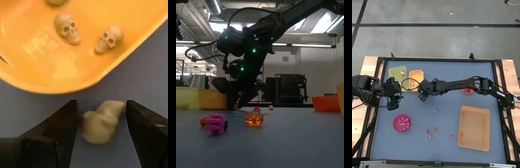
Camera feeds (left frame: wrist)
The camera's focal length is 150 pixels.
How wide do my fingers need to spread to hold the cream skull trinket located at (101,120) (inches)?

0.9 inches

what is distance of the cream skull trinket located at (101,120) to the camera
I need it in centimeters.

9.6 centimeters

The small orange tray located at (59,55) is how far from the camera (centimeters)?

11.4 centimeters

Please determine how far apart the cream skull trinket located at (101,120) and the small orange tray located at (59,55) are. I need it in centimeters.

5.6 centimeters

